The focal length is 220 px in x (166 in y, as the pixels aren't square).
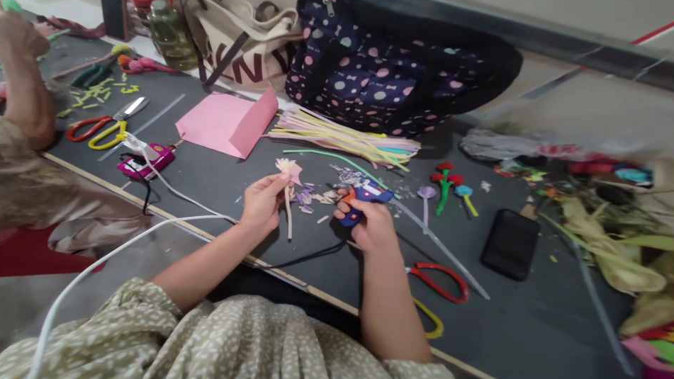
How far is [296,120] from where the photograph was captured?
47.3cm

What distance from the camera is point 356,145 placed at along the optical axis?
1.664 feet

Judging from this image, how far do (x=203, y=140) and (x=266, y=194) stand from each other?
10.52 inches

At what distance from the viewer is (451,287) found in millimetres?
472

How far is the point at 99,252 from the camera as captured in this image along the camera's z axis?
0.791m

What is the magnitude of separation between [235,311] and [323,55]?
0.541m

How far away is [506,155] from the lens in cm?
59.5

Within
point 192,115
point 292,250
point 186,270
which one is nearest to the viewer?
point 186,270

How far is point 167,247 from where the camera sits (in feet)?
3.002

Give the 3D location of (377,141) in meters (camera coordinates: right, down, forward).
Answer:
(0.084, -0.142, 0.520)

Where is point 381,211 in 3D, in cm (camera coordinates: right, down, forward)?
(6.5, 4.3, 38.3)

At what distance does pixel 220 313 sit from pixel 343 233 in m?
0.262

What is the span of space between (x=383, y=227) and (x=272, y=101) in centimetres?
41.2

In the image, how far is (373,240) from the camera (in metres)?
0.376

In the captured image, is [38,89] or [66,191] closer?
[38,89]

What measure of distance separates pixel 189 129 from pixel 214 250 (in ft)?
1.224

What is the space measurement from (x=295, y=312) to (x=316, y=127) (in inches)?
17.74

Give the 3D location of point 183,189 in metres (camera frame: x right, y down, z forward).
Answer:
(-0.303, 0.001, 0.389)

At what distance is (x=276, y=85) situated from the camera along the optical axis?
1.786 ft

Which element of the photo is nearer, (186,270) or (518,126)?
(186,270)

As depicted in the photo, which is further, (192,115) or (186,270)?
(192,115)

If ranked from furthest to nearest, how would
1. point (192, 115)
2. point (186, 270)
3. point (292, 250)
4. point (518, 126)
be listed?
point (518, 126) > point (192, 115) > point (292, 250) > point (186, 270)

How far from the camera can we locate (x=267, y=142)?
486 mm
